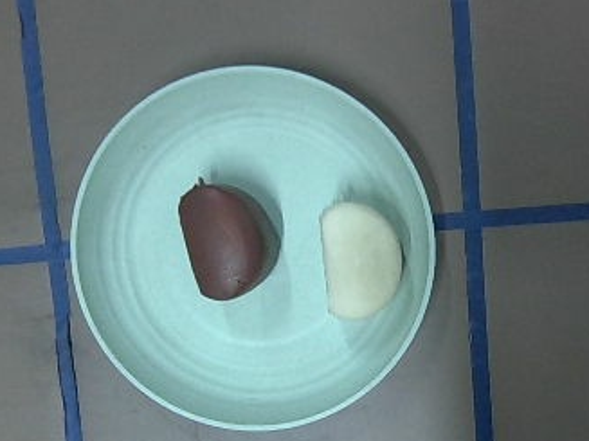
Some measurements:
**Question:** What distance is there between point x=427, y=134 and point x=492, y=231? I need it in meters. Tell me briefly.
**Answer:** I'd say 0.066 m.

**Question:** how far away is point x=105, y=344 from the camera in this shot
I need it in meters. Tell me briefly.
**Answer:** About 0.471 m from the camera.

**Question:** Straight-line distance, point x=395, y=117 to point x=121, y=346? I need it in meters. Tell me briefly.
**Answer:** I'd say 0.202 m.

